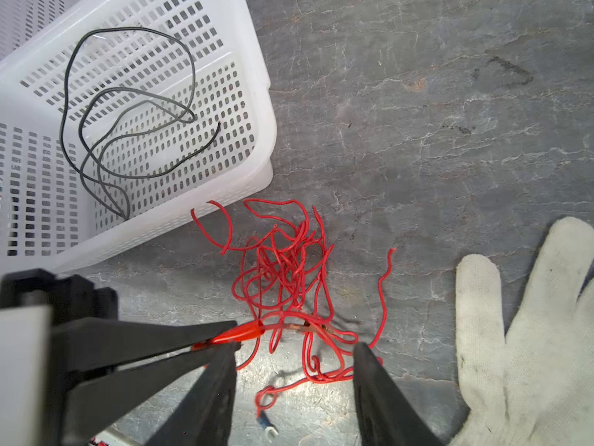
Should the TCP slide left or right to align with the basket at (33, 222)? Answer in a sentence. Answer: With the gripper as reference, the basket at (33, 222) sits to the left.
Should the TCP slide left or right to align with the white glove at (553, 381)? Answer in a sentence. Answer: With the gripper as reference, the white glove at (553, 381) sits to the right.
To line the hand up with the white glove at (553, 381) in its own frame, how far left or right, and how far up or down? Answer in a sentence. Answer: Aligning the claw with the white glove at (553, 381) in the gripper frame takes 19 cm to the right and 10 cm down.
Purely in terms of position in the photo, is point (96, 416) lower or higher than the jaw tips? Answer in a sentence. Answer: Point (96, 416) is lower in the photo.
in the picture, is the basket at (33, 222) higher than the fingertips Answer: Yes.
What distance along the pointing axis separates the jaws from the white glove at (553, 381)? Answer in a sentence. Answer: The forward offset of the white glove at (553, 381) from the gripper's fingertips along the tool axis is 5 cm.
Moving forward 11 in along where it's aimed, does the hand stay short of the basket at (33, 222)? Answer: No
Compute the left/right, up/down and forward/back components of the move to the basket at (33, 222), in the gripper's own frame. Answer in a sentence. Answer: Using the gripper's own axes, the move from the fingertips to the basket at (33, 222) is 31 cm to the left, 6 cm down and 21 cm forward.
